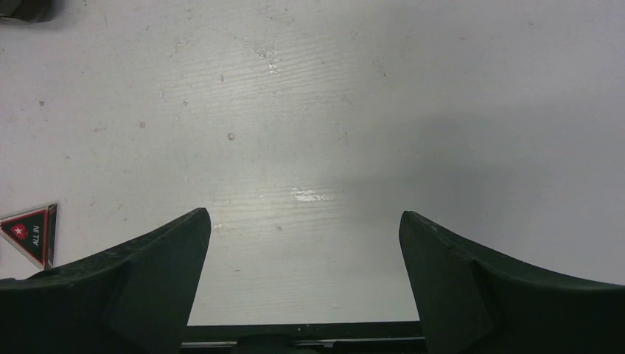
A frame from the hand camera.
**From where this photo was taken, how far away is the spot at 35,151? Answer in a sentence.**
The camera is separated from the spot at 35,151 by 286 mm.

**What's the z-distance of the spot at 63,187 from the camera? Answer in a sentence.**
From where the picture was taken, the spot at 63,187 is about 290 mm away.

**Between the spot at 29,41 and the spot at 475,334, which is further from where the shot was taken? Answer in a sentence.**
Comparing the spot at 29,41 and the spot at 475,334, the more distant object is the spot at 29,41.

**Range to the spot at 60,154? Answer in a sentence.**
The depth of the spot at 60,154 is 283 mm.

